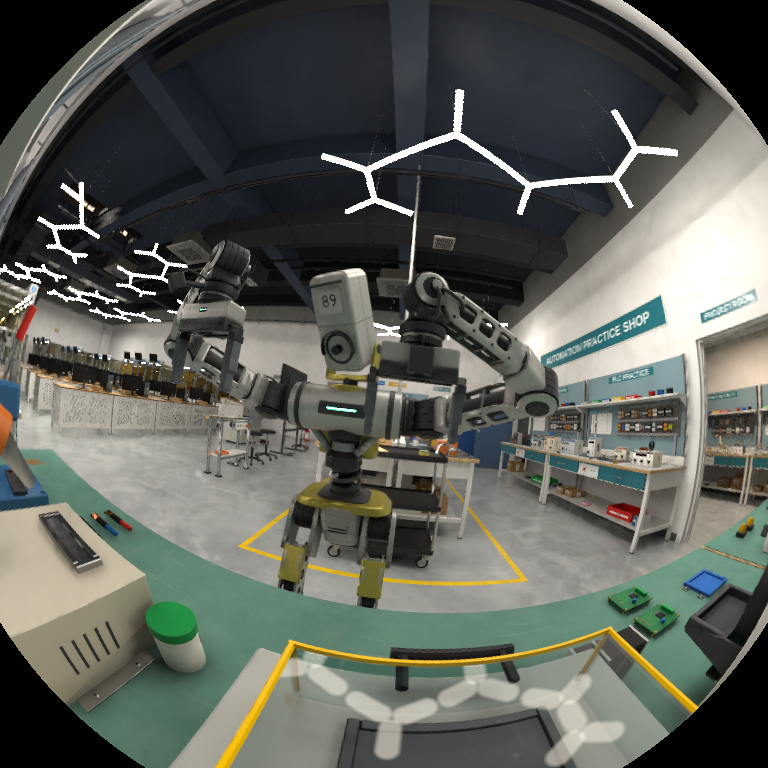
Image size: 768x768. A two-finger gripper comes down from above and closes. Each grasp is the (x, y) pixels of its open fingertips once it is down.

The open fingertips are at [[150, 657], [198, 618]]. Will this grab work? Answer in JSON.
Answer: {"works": true}

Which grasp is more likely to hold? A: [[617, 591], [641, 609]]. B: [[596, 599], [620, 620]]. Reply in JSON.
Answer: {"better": "A", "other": "misses"}

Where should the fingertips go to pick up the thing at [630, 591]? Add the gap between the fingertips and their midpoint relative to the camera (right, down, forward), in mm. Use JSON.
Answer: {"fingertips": [[613, 591], [645, 610]], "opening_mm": 87, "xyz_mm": [425, 376, 220]}

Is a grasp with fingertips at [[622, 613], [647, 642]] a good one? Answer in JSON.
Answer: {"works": false, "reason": "slips"}

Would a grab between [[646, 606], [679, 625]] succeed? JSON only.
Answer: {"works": true}

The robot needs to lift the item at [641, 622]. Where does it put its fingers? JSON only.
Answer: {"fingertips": [[642, 610], [671, 629]]}

